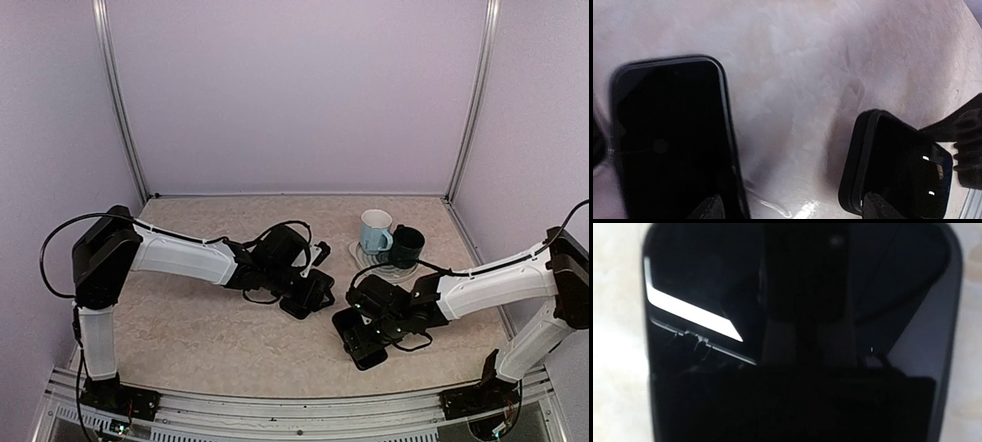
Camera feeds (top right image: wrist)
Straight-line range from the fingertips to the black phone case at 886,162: 79 mm.
